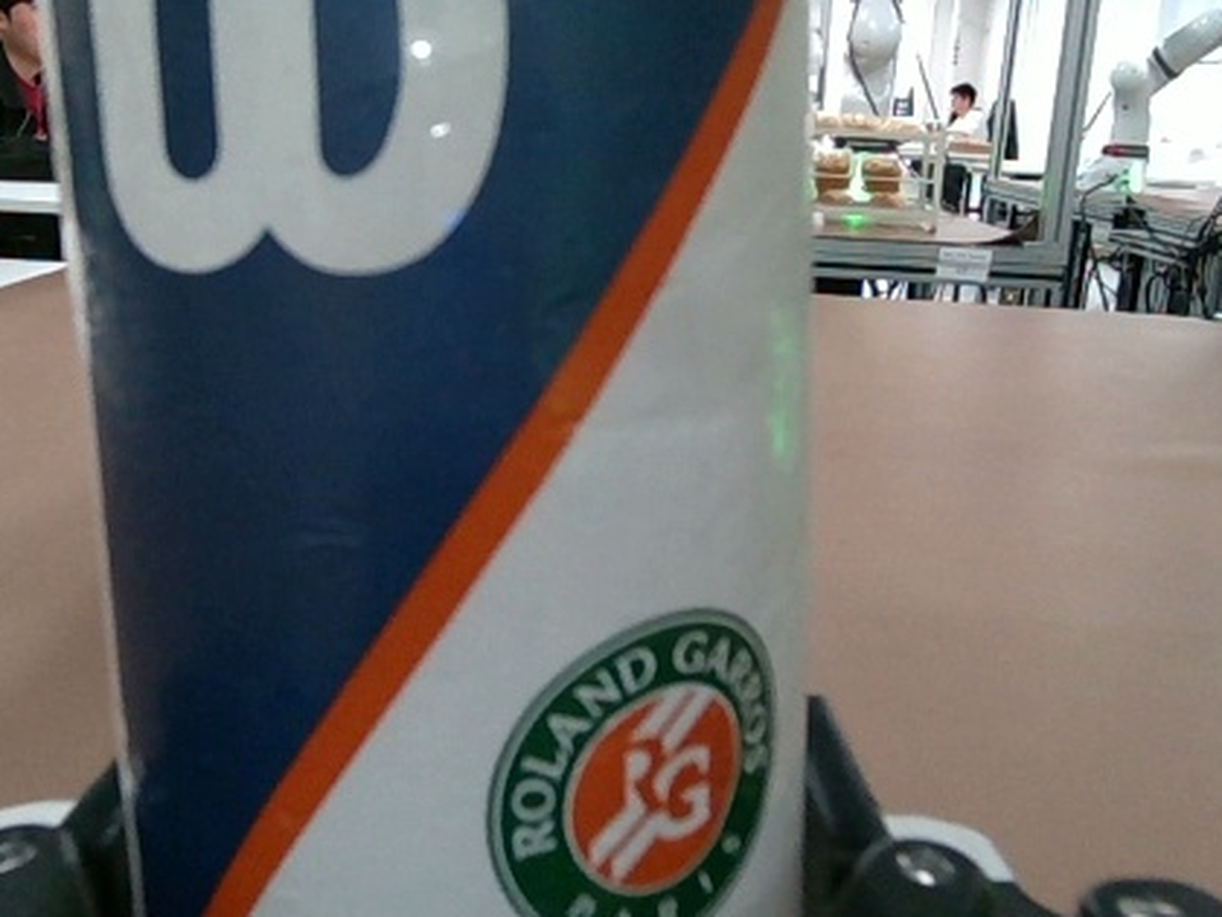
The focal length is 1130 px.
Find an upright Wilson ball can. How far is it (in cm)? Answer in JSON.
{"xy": [432, 336], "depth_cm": 7.8}
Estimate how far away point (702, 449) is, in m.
0.086
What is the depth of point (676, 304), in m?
0.083
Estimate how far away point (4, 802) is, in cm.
28.1
